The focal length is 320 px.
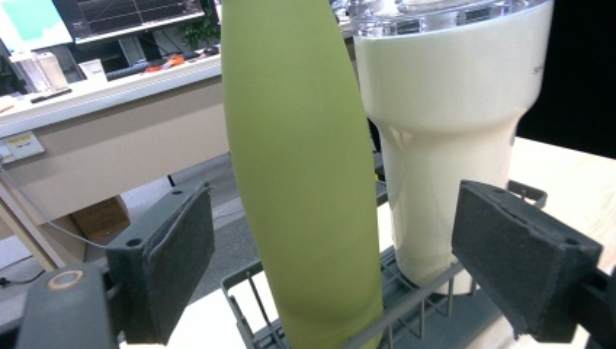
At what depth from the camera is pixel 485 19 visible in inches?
5.45

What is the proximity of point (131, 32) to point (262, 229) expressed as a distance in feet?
5.640

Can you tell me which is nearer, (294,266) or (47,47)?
(294,266)

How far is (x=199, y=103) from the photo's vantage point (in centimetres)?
135.8

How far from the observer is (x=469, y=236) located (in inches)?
3.58

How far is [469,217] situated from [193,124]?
1421 millimetres

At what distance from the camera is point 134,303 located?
0.216ft

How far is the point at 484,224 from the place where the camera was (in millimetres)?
84

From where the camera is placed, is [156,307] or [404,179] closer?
[156,307]

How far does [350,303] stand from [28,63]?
1591 millimetres

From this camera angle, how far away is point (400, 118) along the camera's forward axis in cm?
17.1

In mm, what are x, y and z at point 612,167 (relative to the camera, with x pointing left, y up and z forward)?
(-394, 9, 405)

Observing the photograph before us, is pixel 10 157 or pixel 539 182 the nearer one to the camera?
pixel 539 182

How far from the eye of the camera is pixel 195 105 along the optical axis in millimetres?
1352

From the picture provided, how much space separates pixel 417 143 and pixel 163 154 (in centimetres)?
137.7

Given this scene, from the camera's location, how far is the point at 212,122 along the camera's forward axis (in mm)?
1426

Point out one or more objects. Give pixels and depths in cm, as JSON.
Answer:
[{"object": "green bottle", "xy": [301, 182], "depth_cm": 12.3}]

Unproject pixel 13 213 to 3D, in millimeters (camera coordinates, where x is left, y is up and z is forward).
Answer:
(1092, -142, 1163)
